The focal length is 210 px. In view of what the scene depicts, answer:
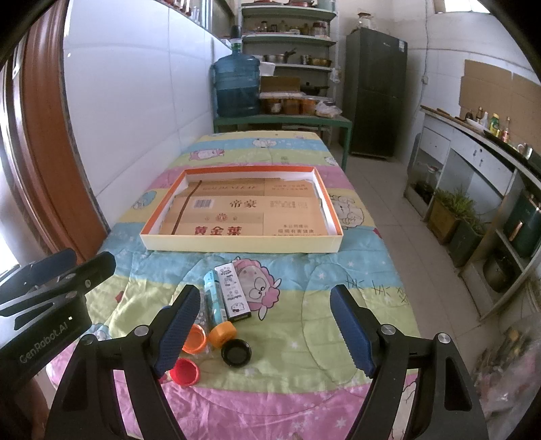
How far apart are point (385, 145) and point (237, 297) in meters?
2.428

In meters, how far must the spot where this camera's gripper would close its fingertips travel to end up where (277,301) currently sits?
0.116

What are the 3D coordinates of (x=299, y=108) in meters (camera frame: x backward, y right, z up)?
(-1.080, 0.197, 0.731)

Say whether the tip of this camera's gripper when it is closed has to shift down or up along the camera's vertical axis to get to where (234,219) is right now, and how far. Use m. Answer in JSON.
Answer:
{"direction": "up", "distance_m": 0.057}

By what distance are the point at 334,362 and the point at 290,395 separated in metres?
0.057

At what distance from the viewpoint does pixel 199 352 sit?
6.56 inches

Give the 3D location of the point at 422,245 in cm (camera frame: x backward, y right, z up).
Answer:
(-99.9, 93.4, -8.7)

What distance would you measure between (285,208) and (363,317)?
29.9 centimetres

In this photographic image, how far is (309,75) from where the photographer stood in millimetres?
1813

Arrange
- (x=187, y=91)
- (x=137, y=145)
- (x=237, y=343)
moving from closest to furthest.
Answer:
(x=237, y=343) → (x=137, y=145) → (x=187, y=91)

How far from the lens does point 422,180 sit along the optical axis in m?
1.241

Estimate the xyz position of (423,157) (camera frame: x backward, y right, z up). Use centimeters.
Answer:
(-114.9, 115.4, 54.1)

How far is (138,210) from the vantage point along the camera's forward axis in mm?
382

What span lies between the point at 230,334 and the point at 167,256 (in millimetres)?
164

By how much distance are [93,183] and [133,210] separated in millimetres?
118

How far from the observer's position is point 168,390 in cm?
14.8

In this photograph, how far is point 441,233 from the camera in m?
0.978

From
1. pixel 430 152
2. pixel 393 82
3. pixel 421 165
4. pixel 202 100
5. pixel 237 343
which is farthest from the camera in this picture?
pixel 393 82

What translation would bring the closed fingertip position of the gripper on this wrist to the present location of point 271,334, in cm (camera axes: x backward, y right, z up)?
(-7.5, 0.4, -7.4)

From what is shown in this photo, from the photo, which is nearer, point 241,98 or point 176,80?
point 176,80

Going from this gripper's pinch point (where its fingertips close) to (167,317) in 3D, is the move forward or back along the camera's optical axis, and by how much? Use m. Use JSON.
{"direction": "back", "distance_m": 0.050}

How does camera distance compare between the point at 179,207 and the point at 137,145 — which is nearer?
the point at 179,207

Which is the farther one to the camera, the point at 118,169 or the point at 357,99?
the point at 357,99

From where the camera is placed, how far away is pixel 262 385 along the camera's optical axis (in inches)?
6.35

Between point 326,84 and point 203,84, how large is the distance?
1712mm

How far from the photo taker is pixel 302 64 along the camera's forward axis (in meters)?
1.701

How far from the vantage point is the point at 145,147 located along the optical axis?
1.457ft
